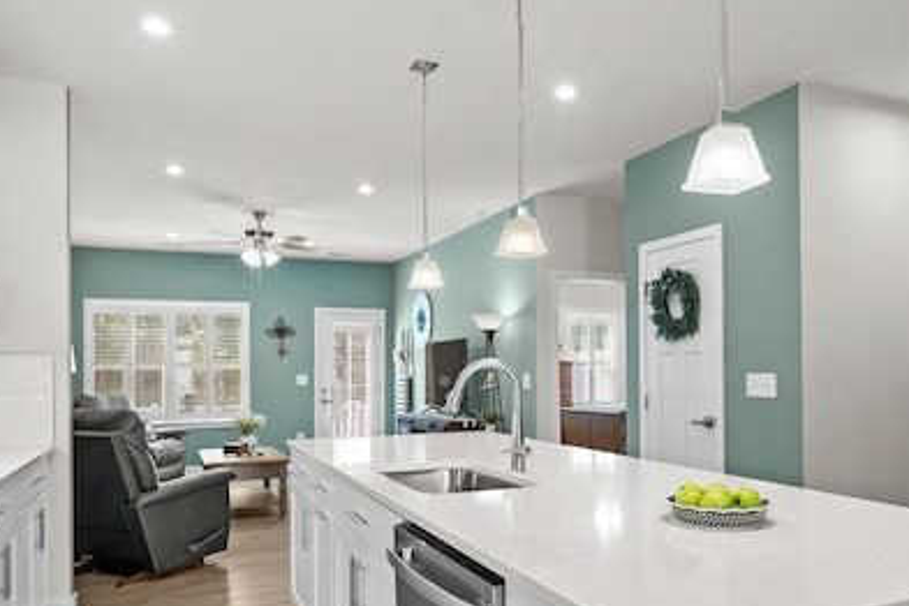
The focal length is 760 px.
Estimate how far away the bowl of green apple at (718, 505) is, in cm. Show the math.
Endpoints: (667, 502), (768, 507)
True size ≈ 22.7 cm
Apparent size = sqrt((768 - 667)^2 + (507 - 502)^2) = 101 px
Depth = focal length * true size / apparent size = 760 * 22.7 / 101 = 170.8 cm
